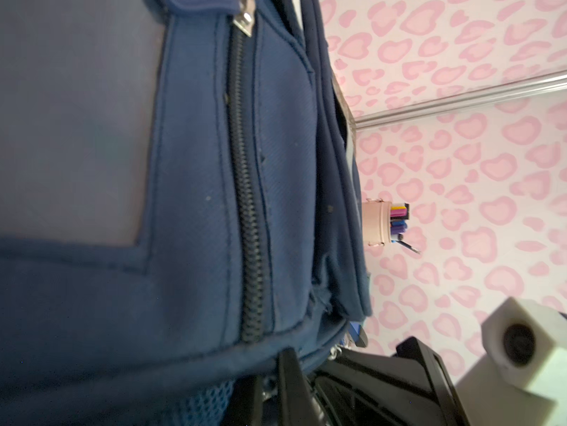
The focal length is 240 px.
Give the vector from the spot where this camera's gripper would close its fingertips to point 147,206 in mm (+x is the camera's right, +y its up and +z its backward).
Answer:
(-26, 52, 37)

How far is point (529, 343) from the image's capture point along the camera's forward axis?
0.400 feet

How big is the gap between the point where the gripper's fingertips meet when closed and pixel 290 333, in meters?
0.012

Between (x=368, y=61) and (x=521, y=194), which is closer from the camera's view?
(x=368, y=61)

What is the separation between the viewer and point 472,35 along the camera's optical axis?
53.6 cm

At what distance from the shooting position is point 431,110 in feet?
2.461

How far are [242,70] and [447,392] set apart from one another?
20.9 cm

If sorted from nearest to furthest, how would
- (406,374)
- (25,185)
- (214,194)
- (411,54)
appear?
(25,185) → (214,194) → (406,374) → (411,54)

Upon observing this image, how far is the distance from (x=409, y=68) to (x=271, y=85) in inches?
26.75

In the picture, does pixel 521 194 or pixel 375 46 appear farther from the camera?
pixel 521 194

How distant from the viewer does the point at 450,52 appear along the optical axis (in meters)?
0.578

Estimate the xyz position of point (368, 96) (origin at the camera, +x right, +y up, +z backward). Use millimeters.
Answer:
(251, 326, -732)

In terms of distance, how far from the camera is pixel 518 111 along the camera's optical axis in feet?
2.214

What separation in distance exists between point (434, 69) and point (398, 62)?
100 mm

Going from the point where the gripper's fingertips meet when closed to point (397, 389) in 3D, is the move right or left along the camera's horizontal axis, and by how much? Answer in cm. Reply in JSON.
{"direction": "right", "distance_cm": 7.5}

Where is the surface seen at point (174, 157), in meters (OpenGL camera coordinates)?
(-0.029, 0.014, -0.062)

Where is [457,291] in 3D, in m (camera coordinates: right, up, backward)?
(0.470, -0.200, -0.682)

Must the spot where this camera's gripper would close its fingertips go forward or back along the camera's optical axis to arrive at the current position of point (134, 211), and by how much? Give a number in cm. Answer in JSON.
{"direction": "back", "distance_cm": 3.9}

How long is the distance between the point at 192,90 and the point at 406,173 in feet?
2.704

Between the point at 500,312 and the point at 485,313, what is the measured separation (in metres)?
0.677

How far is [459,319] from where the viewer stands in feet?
2.200

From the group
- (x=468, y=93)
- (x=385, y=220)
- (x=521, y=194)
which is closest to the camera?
(x=385, y=220)

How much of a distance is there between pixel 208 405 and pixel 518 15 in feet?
2.503

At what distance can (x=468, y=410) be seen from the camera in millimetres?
152

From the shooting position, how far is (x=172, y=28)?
7.0 centimetres

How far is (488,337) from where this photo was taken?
139 millimetres
